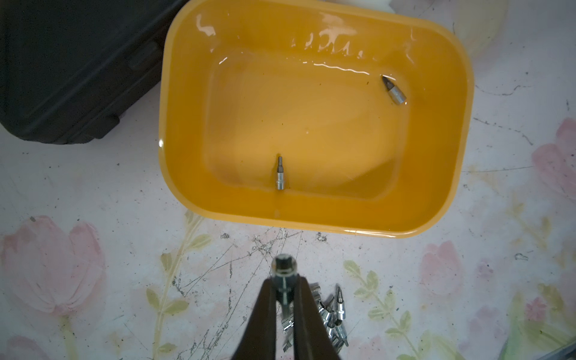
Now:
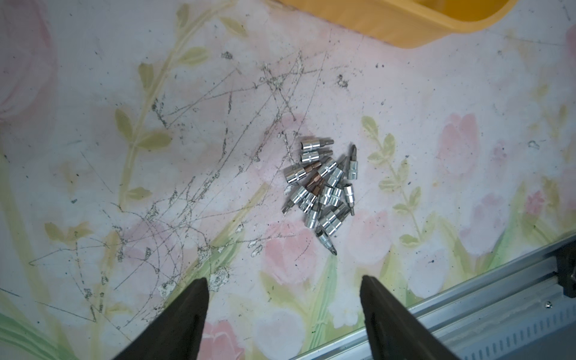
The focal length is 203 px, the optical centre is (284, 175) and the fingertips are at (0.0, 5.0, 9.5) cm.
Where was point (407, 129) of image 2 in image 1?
[387, 264]
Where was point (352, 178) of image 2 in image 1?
[340, 316]
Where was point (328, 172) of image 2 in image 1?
[318, 315]
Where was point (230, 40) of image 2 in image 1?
[226, 225]
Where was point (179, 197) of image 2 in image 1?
[198, 347]
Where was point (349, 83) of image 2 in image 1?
[327, 237]
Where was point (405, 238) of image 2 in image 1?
[402, 357]
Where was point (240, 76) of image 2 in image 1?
[236, 249]
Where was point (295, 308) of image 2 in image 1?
out of view
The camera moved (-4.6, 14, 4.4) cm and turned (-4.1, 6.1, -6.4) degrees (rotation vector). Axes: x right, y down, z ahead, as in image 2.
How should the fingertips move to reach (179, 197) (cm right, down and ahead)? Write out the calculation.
Same point in image 1: (198, 347)
Lens distortion: small, but non-square pixels can throw off triangulation
Depth by eye ≈ 19.5 cm
Right of the camera = (x - centre x) · depth / focal length = (179 - 284) · 19.5 / 203 = -10.1 cm
Down from the camera = (y - centre y) · depth / focal length = (197 - 175) · 19.5 / 203 = 2.1 cm
From the fingertips = (right, down, depth) - fingertips = (-10.1, 2.1, 19.5) - (0.0, 5.0, 9.5) = (-10.1, -2.9, 10.0) cm
Would closing now pinch that exact spot? no
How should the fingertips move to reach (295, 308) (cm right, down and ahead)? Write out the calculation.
Same point in image 1: out of view, so can't triangulate
Depth by eye ≈ 23.2 cm
Right of the camera ≈ 1.3 cm
Down from the camera ≈ 14.3 cm
From the fingertips = (right, down, depth) - fingertips = (1.3, 14.3, 23.2) - (0.0, 5.0, 9.5) = (1.3, 9.3, 13.7) cm
Would closing now pinch that exact spot? no
